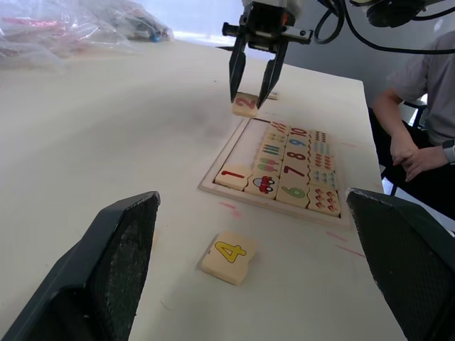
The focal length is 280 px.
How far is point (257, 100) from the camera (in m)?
0.34
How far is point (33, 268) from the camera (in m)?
0.15
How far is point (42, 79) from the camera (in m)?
0.40
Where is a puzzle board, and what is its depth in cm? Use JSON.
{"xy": [281, 167], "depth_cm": 28.7}
